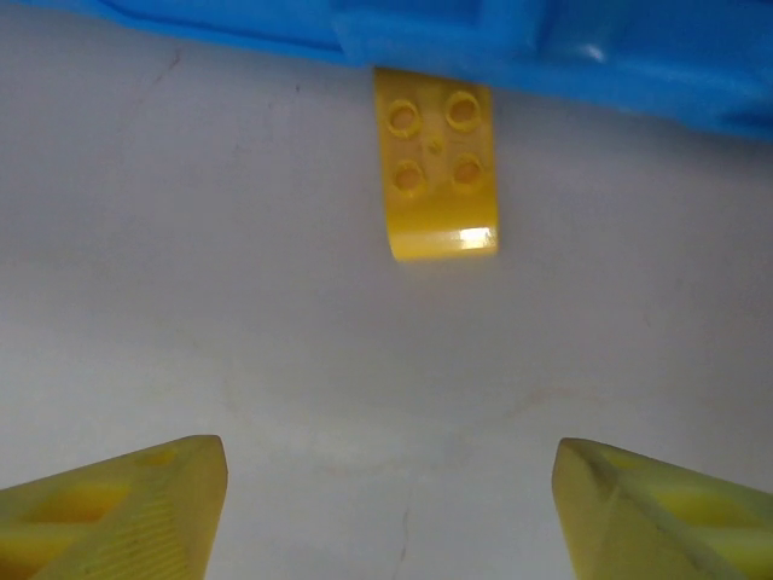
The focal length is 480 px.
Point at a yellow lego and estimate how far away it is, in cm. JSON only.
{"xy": [436, 129], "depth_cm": 13.0}
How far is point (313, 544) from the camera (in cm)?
17.6
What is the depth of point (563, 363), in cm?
15.3
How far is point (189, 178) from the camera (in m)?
0.163
